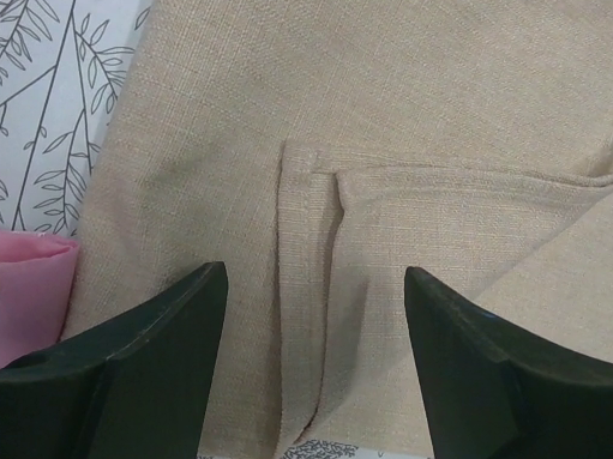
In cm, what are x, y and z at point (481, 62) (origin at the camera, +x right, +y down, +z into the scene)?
(6.9, -6.6, 18.1)

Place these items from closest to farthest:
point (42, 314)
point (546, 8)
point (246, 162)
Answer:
point (42, 314), point (246, 162), point (546, 8)

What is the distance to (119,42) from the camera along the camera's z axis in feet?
0.479

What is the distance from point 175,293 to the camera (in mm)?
115

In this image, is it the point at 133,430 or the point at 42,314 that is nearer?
the point at 133,430

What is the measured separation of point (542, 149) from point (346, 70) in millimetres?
93

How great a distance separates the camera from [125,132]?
0.457 ft

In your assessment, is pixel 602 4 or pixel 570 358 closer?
pixel 570 358

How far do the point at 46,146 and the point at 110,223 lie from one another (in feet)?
0.101

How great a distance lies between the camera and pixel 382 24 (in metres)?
0.168

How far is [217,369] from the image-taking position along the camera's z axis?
0.165 meters

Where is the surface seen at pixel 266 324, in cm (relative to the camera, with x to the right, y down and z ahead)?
(-1.4, 3.4, 17.0)

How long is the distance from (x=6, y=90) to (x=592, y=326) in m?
0.250

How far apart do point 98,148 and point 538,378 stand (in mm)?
139

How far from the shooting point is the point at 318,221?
0.171m

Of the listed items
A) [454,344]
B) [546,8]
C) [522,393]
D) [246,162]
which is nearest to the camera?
[522,393]

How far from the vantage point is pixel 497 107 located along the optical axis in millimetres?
186

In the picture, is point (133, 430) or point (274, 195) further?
point (274, 195)

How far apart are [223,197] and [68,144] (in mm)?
50

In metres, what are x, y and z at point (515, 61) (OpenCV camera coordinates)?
(0.084, -0.068, 0.185)

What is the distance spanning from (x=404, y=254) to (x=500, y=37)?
0.094 metres

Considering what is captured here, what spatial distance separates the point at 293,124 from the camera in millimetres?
166

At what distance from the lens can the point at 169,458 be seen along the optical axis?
98 millimetres
